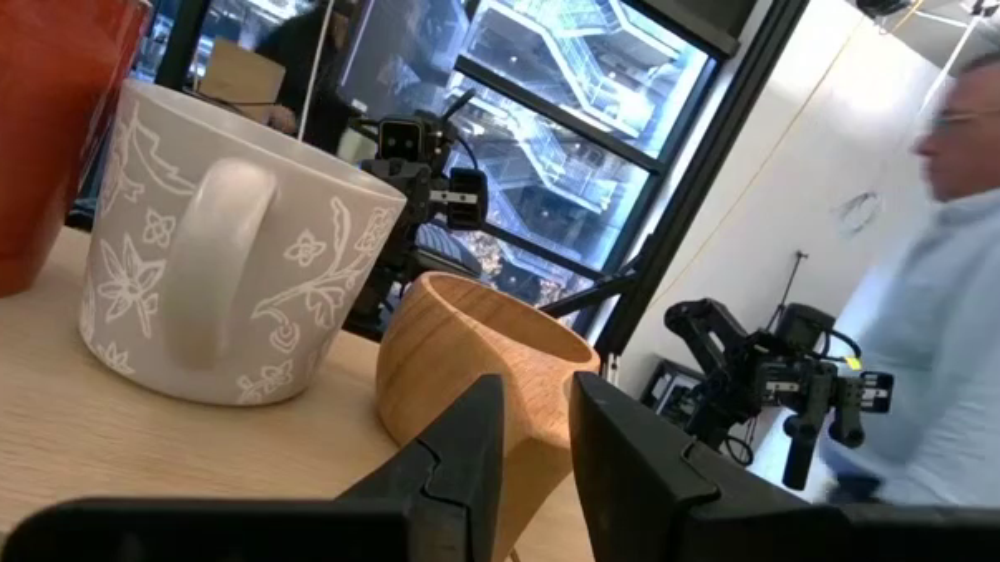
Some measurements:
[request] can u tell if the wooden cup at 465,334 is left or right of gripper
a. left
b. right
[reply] a
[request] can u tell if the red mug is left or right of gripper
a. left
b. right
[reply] a
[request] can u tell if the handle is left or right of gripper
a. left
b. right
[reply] a
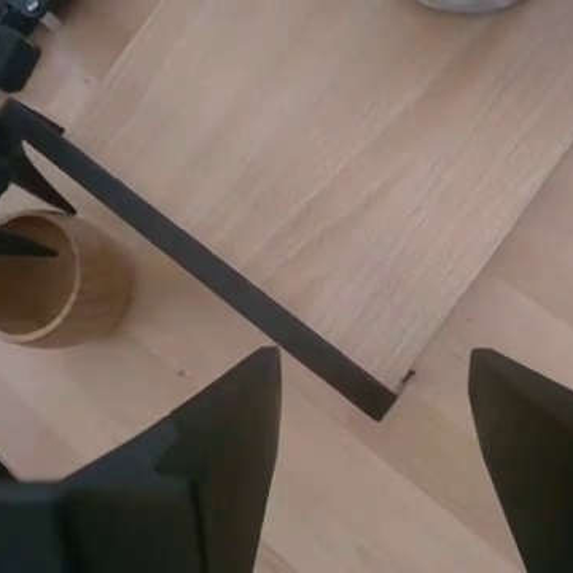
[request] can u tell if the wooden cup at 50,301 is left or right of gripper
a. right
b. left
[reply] b
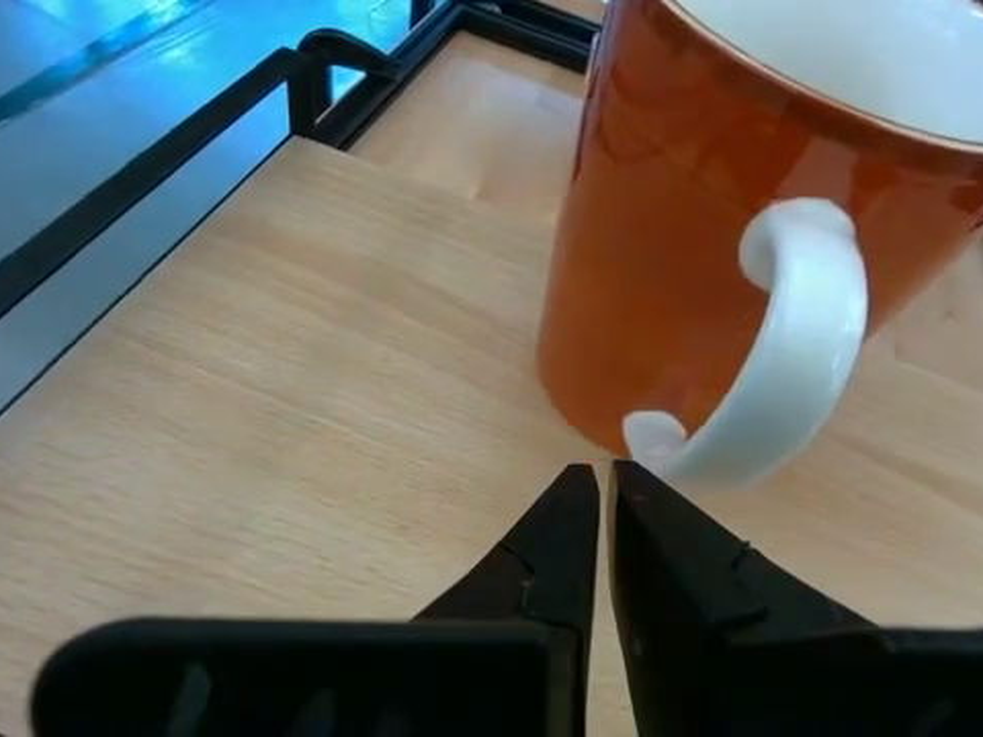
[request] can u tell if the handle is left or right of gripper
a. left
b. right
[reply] b
